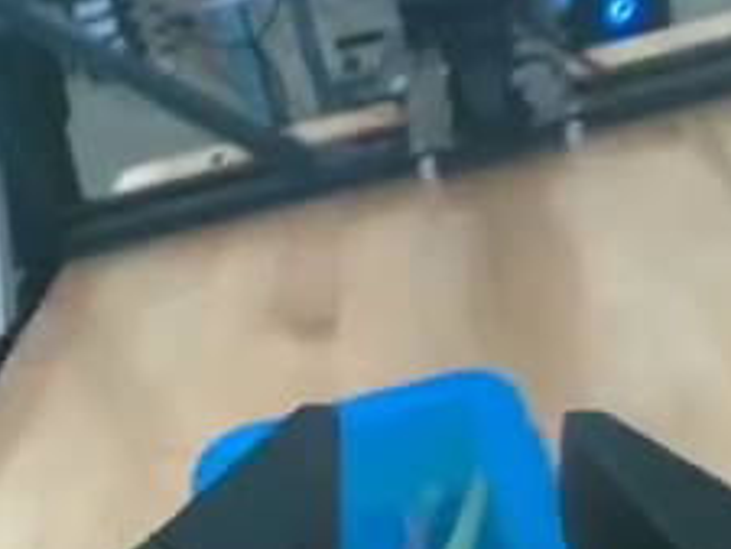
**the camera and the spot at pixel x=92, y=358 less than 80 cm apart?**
Yes

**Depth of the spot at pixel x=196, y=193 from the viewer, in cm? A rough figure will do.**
81 cm

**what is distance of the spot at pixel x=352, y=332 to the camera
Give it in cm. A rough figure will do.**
59 cm

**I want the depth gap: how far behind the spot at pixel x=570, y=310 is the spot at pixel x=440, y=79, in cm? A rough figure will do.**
21 cm

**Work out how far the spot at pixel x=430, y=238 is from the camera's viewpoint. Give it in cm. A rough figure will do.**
67 cm

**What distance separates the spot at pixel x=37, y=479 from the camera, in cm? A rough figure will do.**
54 cm

